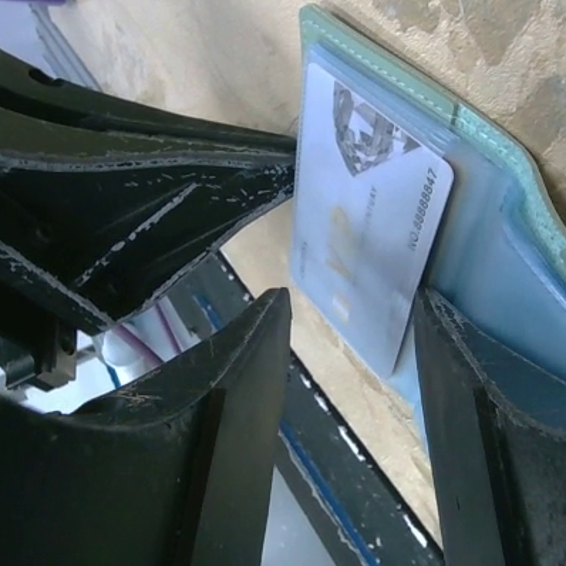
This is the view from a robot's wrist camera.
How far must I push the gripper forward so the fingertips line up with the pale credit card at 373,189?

Looking down the gripper's axis, the fingertips are behind the pale credit card at 373,189 by 0.019 metres.

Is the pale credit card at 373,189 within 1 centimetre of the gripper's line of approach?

no

